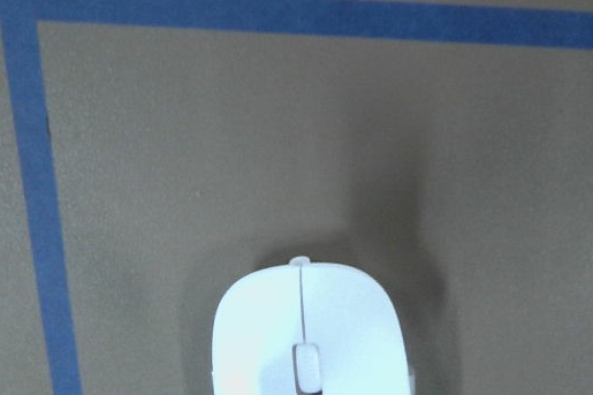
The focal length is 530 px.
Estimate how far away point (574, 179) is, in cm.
16.5
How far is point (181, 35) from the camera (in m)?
0.153
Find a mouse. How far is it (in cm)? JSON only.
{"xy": [311, 355], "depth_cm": 15.7}
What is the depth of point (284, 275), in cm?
15.7
